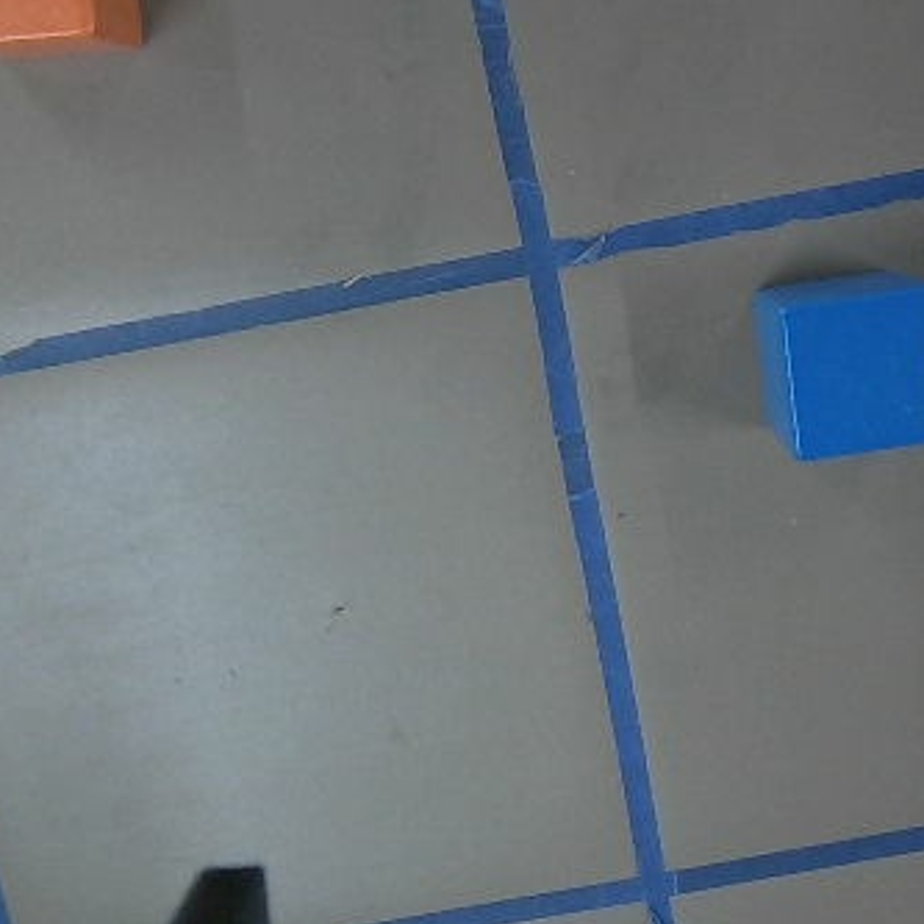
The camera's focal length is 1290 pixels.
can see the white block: NO
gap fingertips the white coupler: Not in this picture
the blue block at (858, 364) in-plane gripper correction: Right: 0.078 m, up: 0.049 m
